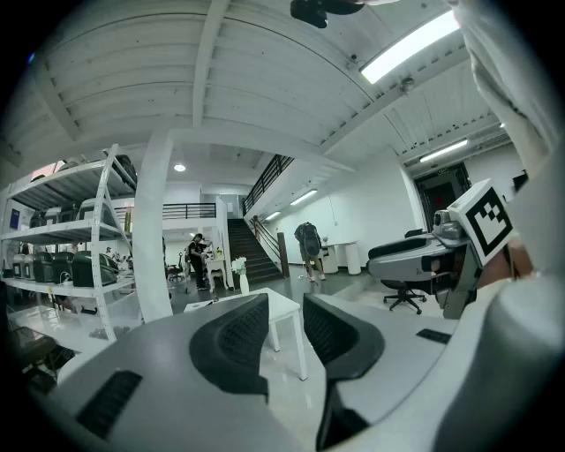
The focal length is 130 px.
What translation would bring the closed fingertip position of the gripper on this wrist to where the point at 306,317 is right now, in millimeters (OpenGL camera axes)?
(11, -22, 9)

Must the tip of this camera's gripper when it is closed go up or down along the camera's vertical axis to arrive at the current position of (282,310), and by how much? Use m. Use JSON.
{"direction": "down", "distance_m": 0.501}

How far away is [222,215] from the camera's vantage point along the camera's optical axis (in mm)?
3234

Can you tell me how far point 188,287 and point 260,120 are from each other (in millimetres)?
4438

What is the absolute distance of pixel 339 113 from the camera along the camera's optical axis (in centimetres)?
150.6

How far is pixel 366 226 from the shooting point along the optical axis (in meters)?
2.767

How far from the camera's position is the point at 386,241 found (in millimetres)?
2386

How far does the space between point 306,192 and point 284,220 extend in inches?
82.89

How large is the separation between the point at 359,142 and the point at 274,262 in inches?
151.34

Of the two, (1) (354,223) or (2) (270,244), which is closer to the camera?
(1) (354,223)

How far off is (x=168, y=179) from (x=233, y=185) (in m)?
3.459

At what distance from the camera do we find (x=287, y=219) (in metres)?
5.389

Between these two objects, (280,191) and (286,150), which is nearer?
(286,150)

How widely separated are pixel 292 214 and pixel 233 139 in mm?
3763

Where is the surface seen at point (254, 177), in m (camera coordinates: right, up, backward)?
(-1.621, 2.794, -6.891)

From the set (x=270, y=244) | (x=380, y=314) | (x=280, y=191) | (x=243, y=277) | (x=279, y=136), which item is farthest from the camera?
(x=270, y=244)

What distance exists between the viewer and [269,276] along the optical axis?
3563mm

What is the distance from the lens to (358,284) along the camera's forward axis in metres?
2.291

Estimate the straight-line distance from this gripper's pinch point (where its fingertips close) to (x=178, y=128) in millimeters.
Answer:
2019

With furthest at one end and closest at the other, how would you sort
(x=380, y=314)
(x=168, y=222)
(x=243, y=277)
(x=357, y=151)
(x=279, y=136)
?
(x=168, y=222) > (x=357, y=151) > (x=279, y=136) > (x=243, y=277) > (x=380, y=314)

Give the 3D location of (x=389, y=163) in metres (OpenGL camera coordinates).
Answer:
(2.172, 1.340, -2.187)

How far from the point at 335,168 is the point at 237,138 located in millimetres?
2493

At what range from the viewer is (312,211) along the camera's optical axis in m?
4.252

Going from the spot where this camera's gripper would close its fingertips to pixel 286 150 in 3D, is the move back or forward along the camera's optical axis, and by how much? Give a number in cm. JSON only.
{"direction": "forward", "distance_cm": 185.2}

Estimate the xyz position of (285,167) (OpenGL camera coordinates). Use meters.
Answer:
(0.026, 1.591, -3.292)

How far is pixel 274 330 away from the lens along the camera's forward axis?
1.195m

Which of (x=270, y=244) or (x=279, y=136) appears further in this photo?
(x=270, y=244)
